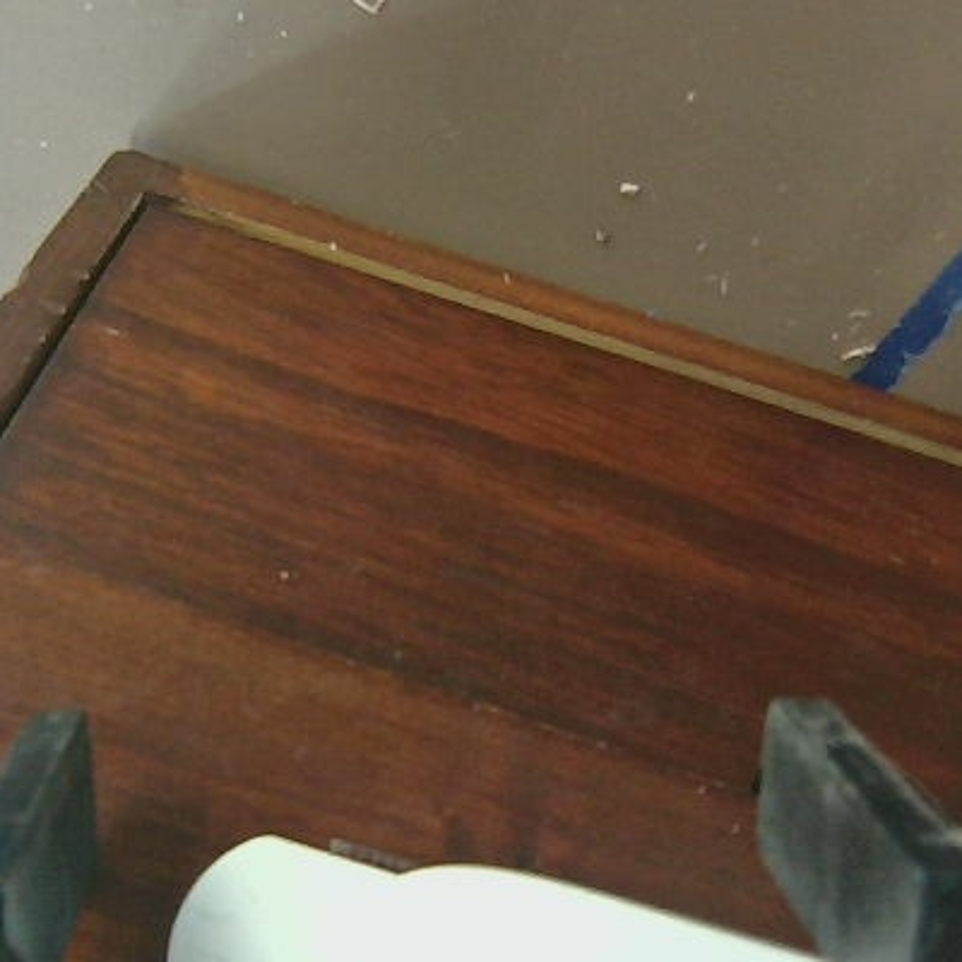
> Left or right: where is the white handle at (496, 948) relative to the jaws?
I'd say right.
